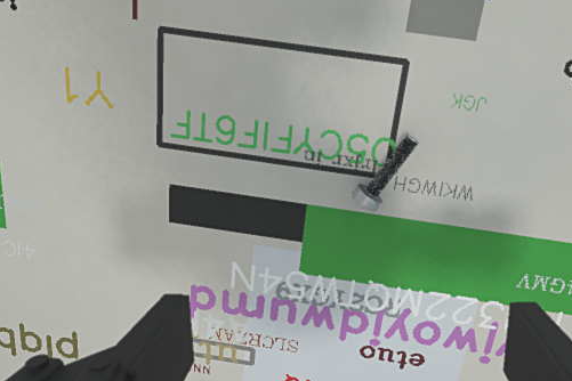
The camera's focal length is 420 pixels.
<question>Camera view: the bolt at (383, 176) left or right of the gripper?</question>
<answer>Looks like right.</answer>
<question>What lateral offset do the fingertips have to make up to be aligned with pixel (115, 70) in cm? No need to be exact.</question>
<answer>Roughly 12 centimetres to the left for pixel (115, 70).</answer>
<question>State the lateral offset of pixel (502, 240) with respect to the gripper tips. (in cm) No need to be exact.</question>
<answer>Probably 8 centimetres to the right.</answer>
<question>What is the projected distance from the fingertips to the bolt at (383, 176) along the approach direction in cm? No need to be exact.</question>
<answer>Roughly 8 centimetres.</answer>
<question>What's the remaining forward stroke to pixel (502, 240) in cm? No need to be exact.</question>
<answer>10 centimetres more.</answer>
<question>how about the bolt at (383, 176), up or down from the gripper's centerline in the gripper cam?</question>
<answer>Up in the wrist-cam view.</answer>
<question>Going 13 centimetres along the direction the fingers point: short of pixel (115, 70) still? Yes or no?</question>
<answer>no</answer>
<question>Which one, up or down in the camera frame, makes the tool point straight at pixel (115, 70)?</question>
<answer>Shift up.</answer>
